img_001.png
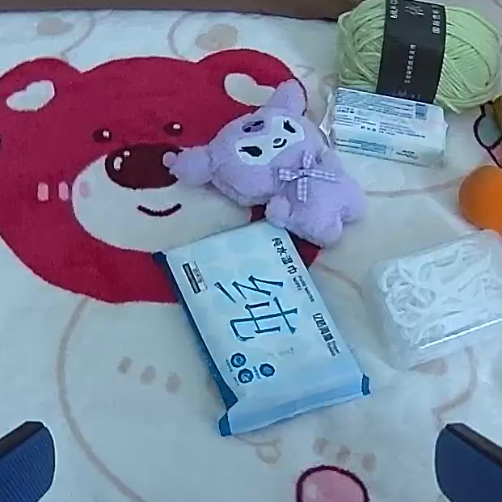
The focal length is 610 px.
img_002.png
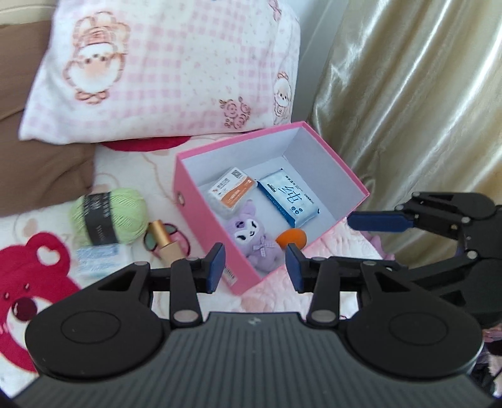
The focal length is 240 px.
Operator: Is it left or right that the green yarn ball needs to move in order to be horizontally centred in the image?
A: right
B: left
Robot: A: right
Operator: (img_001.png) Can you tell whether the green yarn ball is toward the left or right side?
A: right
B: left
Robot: A: right
